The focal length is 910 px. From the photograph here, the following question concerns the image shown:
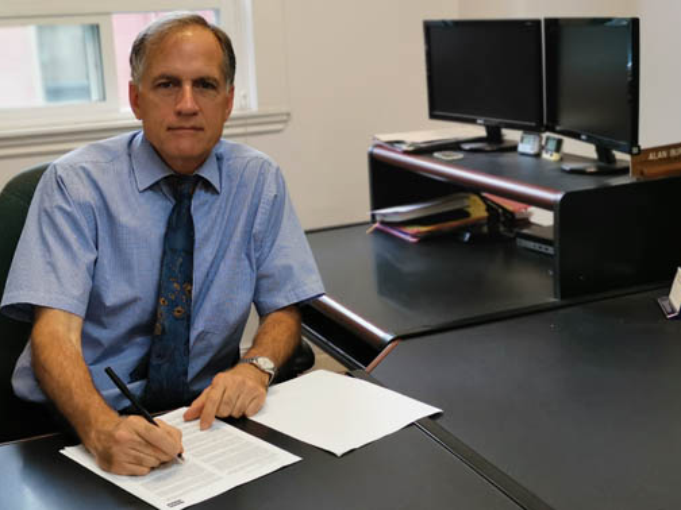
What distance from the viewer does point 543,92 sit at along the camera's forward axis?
7.63ft

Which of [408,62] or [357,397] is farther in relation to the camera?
[408,62]

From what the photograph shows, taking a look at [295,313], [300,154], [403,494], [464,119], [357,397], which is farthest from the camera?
[300,154]

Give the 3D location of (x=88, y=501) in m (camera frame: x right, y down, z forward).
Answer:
(-0.32, 0.31, 1.15)

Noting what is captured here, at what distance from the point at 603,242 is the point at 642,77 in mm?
1322

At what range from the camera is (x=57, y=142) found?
2929mm

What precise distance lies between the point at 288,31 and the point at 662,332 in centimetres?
179

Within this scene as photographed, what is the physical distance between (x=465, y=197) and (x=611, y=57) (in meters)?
0.75

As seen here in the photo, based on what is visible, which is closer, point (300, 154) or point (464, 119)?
point (464, 119)

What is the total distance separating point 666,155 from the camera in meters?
2.00

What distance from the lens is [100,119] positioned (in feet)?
9.88

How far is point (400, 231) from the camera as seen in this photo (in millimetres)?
2614

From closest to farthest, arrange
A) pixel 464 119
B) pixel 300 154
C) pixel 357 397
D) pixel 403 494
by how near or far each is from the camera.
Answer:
pixel 403 494
pixel 357 397
pixel 464 119
pixel 300 154

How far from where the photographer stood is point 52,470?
4.07ft

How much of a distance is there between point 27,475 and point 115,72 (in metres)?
2.04

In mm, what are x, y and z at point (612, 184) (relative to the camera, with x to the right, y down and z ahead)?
(592, -154, 1975)

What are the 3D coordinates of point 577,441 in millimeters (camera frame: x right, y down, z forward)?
(344, 272, 1319)

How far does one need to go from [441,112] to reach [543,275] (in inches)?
28.5

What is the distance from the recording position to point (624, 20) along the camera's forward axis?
1937 mm

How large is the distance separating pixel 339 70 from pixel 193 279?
5.57 ft

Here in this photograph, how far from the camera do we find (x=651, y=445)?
1297mm

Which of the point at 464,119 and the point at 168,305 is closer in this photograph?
the point at 168,305

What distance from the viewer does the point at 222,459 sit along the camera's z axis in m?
1.25
